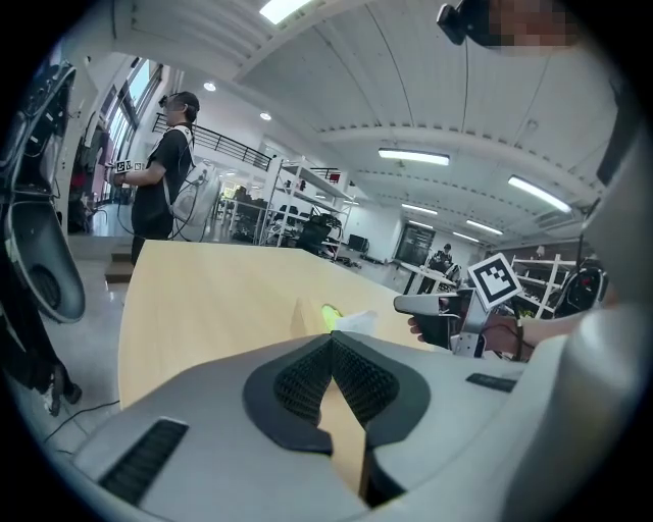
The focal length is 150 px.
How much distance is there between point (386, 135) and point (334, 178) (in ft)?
17.123

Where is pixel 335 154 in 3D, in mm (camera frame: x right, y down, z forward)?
(166, -2564, 3318)

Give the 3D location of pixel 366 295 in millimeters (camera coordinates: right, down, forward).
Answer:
(181, 168, 704)

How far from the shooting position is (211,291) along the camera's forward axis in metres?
0.363

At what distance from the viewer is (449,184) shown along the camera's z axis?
284.3cm

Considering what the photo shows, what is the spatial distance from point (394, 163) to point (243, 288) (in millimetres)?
3860

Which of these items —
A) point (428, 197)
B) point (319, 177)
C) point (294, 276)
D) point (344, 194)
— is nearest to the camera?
point (294, 276)

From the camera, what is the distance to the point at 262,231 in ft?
8.789

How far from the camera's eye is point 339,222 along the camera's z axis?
371.2cm

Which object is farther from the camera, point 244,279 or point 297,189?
point 297,189

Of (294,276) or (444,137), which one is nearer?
(294,276)

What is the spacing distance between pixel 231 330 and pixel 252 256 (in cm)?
52.9

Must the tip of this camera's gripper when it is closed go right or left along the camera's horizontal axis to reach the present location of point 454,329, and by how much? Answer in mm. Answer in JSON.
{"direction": "right", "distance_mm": 178}

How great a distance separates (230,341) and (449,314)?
1.243ft

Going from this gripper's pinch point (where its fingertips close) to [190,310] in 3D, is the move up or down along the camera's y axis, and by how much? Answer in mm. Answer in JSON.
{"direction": "down", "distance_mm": 60}

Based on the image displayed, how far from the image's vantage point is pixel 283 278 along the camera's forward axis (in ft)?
1.987

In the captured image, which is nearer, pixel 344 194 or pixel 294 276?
pixel 294 276

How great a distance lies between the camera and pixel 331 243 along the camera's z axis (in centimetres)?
363.3

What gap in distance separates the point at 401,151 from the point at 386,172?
5.750 feet

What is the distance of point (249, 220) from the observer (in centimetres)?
430.3

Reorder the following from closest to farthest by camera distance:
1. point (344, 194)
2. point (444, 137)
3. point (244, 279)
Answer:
point (244, 279), point (444, 137), point (344, 194)

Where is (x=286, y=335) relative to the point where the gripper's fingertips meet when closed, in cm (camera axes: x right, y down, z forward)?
(-10.2, 11.8, 20.9)

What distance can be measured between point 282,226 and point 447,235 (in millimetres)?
5988

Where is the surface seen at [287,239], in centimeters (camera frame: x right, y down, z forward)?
(-70.1, -35.3, 256.6)

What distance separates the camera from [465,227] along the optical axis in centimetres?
451.4

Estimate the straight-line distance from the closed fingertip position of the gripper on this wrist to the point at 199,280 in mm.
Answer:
474

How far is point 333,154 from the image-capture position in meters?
3.291
